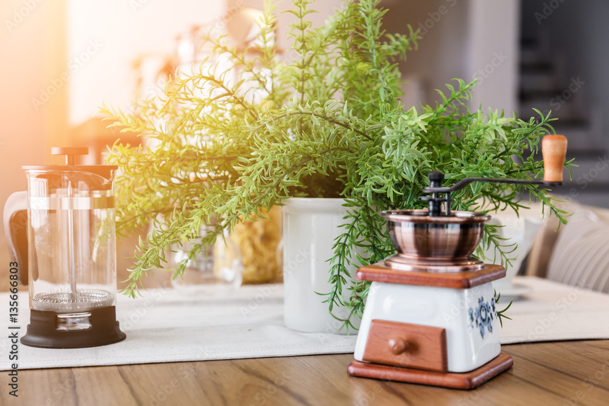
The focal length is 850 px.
The wooden grinder base at pixel (433,377) has a depth from the camera of 0.752 meters.
Straight-line distance, the white ceramic planter at pixel (311,262) to the black plastic base of french press at pixel (72,338): 0.259 meters.
Of the white ceramic planter at pixel (311,262) and the manual coffee grinder at pixel (437,292), the shallower in depth is the manual coffee grinder.
The black plastic base of french press at pixel (72,338) has a depth from the camera of 0.862 meters.
The distance between the camera and the wooden drawer at pixel (407,346) comes out to 0.757 meters.
Seen from the camera, the french press lid at pixel (72,162) lies at a depth of 0.865 meters.
From the camera's viewpoint, the farther of the point at (420,269) and the point at (172,192) is the point at (172,192).
The real-world distance between the french press lid at pixel (72,162) and the wooden drawer at pixel (407,346) is approximately 0.382 meters.
